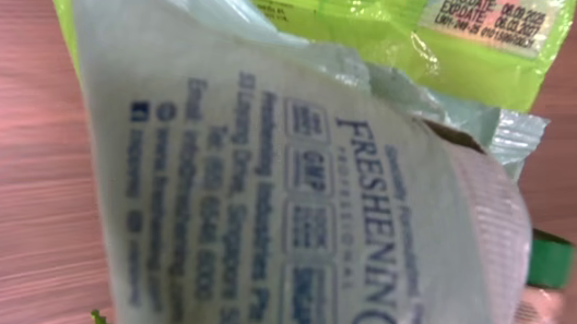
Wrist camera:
**Question:** Nearer to camera: pixel (65, 93), or pixel (564, 127)?
**Answer:** pixel (65, 93)

**Question:** What's the depth to pixel (53, 222)? No need to be exact. Write numbers in words.
**Answer:** six inches

**Question:** Does pixel (573, 59) or pixel (71, 311) sit farther from the camera?
**Answer:** pixel (573, 59)

**Question:** Which one's nearer, pixel (59, 222) or pixel (551, 189)?
**Answer:** pixel (59, 222)

**Question:** Between pixel (53, 222) and pixel (71, 311), what's the distance? No need to be exact. Write numbers in words.
**Answer:** two inches

**Question:** Compute the norm of the vector from pixel (59, 222) to pixel (551, 189). No need to be exact. Write numbers in words.
**Answer:** twelve inches

